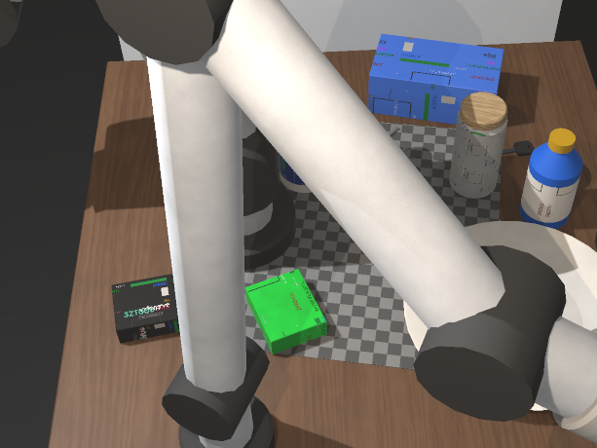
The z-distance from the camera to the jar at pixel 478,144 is 1163 mm.
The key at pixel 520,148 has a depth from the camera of 1296 mm.
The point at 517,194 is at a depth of 1248 mm.
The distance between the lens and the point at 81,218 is 2436 mm.
